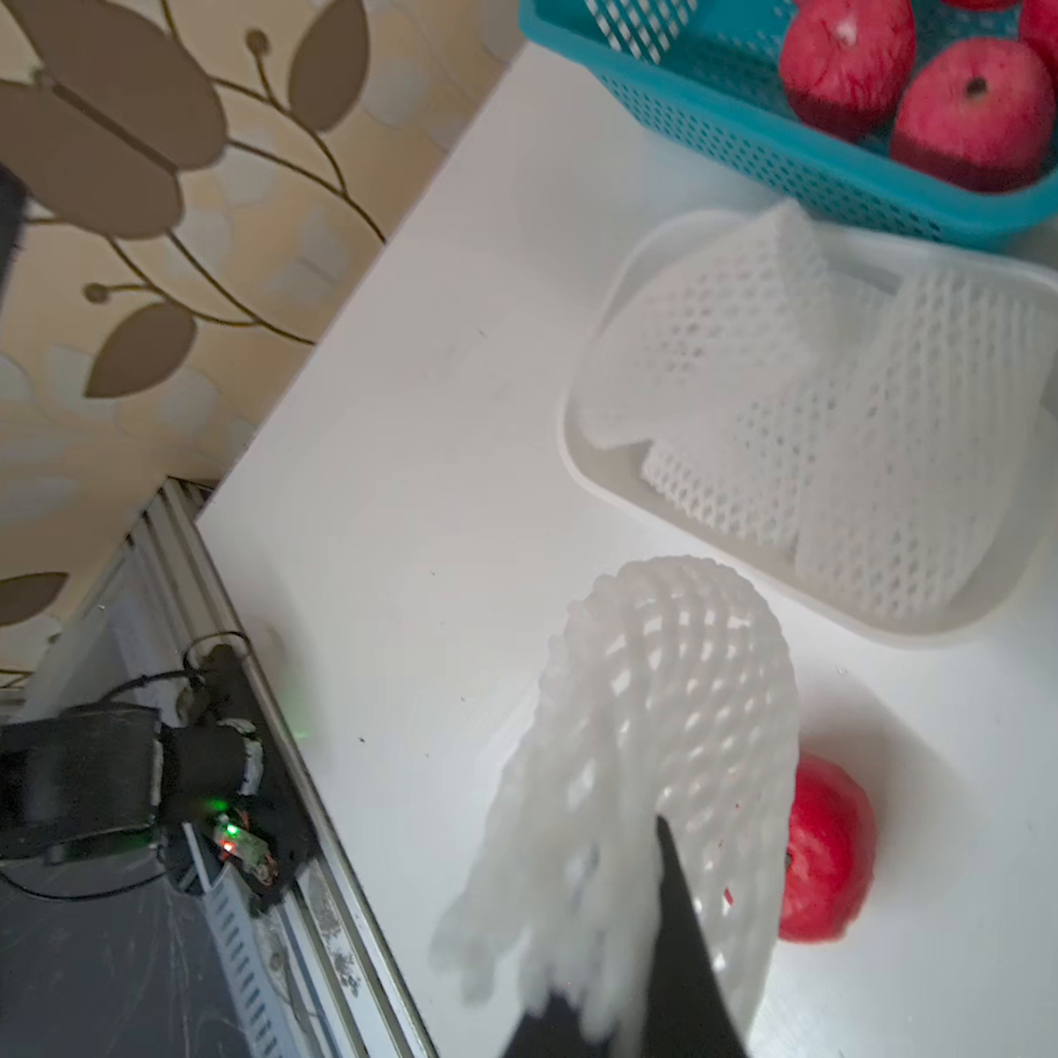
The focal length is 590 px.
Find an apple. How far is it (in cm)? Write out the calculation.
Location: (974, 122)
Opposite edges: (906, 91), (1052, 131)
Apparent size = √((1052 - 906)² + (131 - 91)²) = 151 px
True size ≈ 6.4 cm
Depth = focal length · true size / apparent size = 590 · 6.4 / 151 = 25.0 cm
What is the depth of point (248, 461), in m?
0.559
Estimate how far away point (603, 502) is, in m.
0.380
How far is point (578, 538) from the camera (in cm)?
38.3
